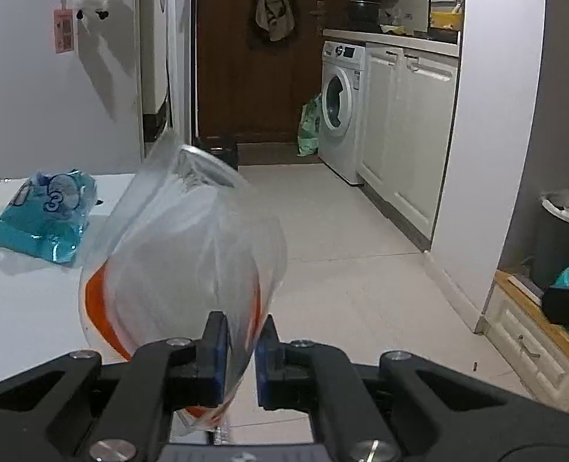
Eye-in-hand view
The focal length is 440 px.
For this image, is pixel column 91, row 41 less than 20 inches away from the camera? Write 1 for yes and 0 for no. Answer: 0
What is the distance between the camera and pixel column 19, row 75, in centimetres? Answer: It's about 83.8 centimetres away.
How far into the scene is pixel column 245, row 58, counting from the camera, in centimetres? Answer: 288.8 centimetres from the camera.
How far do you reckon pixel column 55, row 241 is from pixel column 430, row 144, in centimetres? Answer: Roughly 165.4 centimetres in a straight line.
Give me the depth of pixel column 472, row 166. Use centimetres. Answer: Around 143.0 centimetres.
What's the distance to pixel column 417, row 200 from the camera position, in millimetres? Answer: It's about 1889 millimetres away.
